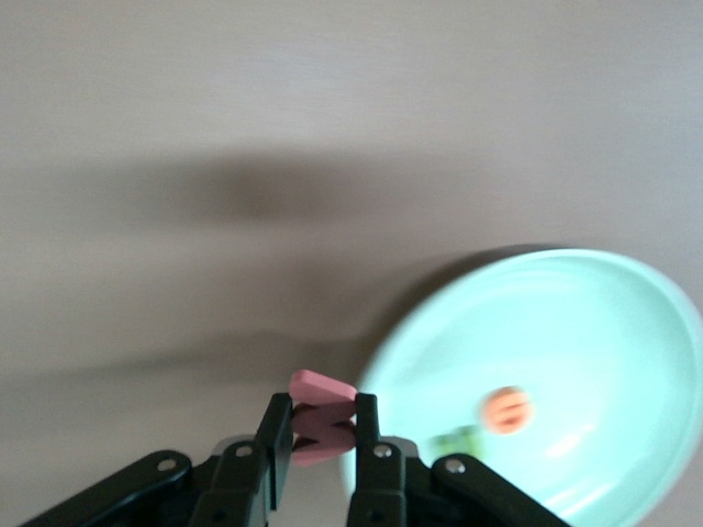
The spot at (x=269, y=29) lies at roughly 18 centimeters from the camera.
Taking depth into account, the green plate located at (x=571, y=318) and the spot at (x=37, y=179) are 27 centimeters apart.
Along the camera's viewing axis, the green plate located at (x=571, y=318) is 23 centimeters out.
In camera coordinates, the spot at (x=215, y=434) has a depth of 23 centimeters.
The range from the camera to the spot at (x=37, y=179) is 18 centimeters.
